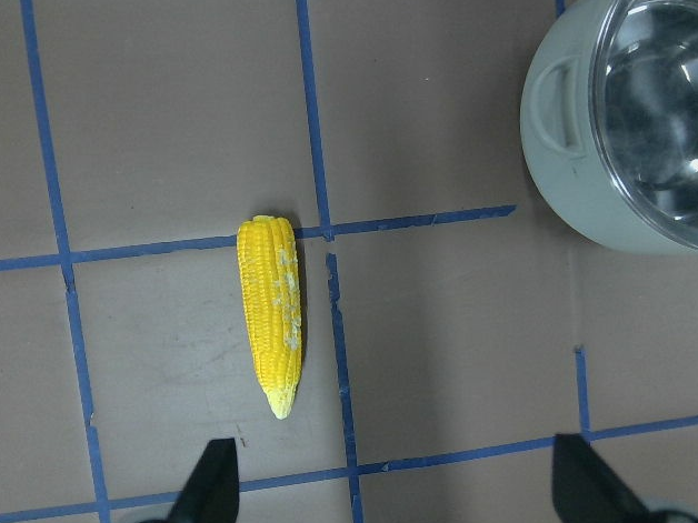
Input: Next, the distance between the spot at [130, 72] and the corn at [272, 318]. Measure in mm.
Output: About 257 millimeters, straight-line.
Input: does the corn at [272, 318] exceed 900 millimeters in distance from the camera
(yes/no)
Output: no
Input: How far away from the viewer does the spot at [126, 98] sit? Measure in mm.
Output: About 467 millimeters from the camera.
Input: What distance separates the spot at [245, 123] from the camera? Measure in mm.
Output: Roughly 478 millimeters.
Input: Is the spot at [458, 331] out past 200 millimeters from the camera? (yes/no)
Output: yes
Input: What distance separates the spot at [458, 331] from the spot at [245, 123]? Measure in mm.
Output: Somewhere around 287 millimeters.
